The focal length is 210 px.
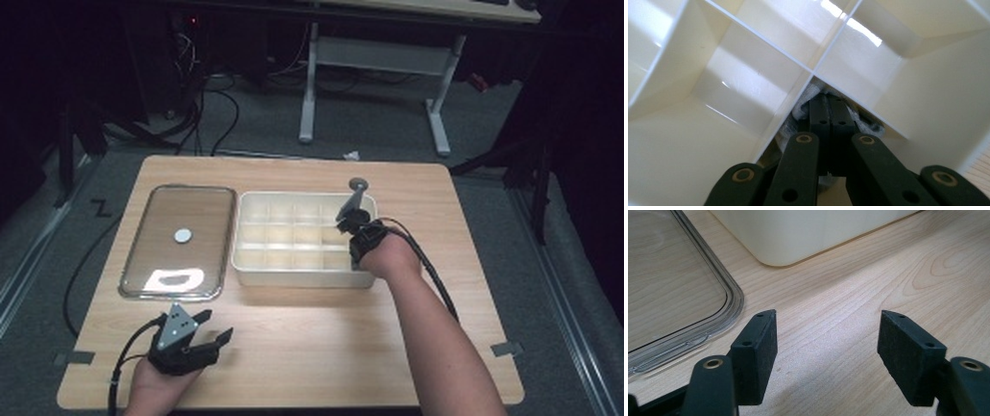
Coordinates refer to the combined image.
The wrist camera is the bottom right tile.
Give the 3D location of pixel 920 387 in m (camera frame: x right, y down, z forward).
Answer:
(0.038, 0.025, 0.071)

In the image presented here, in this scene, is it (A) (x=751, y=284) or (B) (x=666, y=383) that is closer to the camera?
(B) (x=666, y=383)

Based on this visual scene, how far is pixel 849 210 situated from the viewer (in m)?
0.185

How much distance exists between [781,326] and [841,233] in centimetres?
11.4

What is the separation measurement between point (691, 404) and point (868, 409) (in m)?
0.094

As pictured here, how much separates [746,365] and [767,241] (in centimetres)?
12.2

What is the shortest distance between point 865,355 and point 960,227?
23.6cm

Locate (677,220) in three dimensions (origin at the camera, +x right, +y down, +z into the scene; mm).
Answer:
(-150, -106, 235)

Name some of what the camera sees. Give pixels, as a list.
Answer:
- clear rectangular plastic lid (657, 285)

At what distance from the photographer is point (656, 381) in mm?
118

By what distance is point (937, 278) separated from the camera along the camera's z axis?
18.9 centimetres

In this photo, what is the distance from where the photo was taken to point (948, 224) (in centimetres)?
26.1

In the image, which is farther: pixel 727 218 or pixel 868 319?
pixel 727 218

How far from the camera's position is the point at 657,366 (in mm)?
123

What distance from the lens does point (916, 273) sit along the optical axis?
0.193 meters

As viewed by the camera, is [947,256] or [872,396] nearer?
[872,396]

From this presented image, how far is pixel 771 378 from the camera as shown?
12.3 cm

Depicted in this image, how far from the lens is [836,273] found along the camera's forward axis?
7.43 inches
